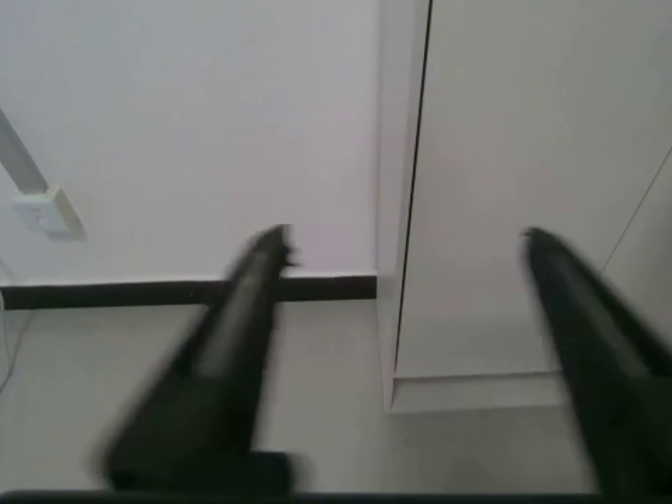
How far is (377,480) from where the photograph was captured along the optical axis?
31.77 inches

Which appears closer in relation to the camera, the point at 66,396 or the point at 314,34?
the point at 314,34

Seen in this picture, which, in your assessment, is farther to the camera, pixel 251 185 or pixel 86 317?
pixel 86 317

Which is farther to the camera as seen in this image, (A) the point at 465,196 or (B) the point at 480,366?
(B) the point at 480,366

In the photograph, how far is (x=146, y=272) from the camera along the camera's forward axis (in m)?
1.003

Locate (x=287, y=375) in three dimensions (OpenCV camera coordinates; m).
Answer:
(-0.099, 0.256, 0.946)

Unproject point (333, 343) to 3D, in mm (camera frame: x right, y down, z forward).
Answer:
(-4, 200, 992)

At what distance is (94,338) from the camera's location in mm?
1016

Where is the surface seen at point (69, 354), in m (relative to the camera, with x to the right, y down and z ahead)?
(-0.558, 0.217, 0.993)

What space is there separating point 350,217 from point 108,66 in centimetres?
46.8

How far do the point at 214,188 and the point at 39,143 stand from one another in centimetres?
28.3

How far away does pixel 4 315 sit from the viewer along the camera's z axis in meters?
1.061

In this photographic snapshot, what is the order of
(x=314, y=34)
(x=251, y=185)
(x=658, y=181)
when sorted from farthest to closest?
1. (x=251, y=185)
2. (x=314, y=34)
3. (x=658, y=181)

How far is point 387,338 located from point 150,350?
54.3 centimetres

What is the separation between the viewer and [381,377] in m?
0.938

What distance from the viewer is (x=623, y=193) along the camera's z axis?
1.631ft

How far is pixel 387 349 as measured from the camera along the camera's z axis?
2.448 ft

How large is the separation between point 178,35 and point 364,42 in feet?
0.883

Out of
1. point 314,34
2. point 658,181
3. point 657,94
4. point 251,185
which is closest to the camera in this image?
point 657,94

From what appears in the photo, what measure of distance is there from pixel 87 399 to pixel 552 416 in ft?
3.024

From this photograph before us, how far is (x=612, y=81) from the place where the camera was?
404mm

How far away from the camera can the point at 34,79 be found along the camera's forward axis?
0.722 metres

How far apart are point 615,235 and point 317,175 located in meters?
0.497
